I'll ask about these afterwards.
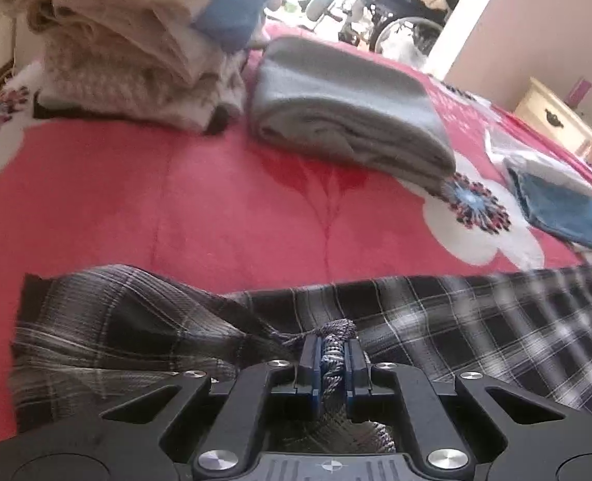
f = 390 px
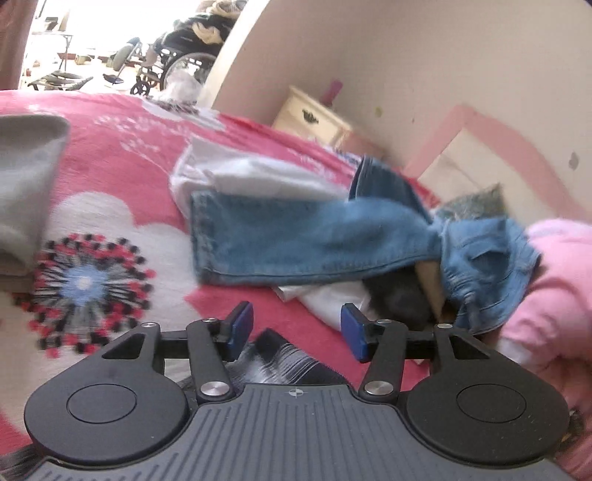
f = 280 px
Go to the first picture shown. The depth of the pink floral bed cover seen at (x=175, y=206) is 27 cm.
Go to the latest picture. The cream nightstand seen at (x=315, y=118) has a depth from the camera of 121 cm.
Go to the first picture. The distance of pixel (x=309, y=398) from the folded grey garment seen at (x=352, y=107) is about 32 cm.
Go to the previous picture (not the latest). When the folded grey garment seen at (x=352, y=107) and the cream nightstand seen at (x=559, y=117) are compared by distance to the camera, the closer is the folded grey garment.
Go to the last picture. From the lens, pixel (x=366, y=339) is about 9 cm away.
